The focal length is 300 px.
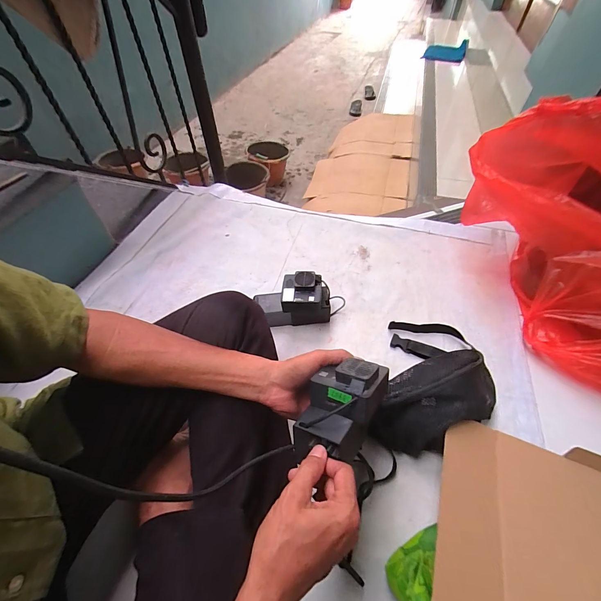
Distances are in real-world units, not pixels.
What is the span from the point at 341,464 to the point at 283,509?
0.07 meters

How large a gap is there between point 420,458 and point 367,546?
14.9 centimetres

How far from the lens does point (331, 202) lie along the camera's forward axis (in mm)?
1694

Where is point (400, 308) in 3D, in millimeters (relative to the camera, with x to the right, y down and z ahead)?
(220, 17, 651)

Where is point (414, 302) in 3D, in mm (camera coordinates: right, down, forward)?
(255, 4, 661)

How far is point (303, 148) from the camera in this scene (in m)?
2.39

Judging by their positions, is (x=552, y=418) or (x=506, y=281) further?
(x=506, y=281)

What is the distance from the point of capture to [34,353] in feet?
0.91

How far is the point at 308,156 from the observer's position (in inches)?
92.36

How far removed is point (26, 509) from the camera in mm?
248

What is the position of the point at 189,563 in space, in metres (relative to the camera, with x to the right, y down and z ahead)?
(-0.120, 0.285, 0.320)

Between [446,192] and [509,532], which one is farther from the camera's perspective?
[446,192]

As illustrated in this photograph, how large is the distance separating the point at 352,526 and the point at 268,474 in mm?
155

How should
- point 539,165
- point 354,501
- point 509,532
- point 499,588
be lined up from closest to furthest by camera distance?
point 354,501
point 499,588
point 509,532
point 539,165

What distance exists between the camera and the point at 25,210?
0.59 meters

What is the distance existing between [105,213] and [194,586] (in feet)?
3.10

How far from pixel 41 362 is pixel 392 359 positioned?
20.84 inches

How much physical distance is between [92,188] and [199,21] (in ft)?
2.13

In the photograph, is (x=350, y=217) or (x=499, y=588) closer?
(x=499, y=588)

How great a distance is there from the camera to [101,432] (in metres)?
0.39

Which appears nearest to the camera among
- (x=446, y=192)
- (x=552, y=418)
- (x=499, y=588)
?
(x=499, y=588)

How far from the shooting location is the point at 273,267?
72.9 cm

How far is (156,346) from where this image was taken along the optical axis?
13.73 inches
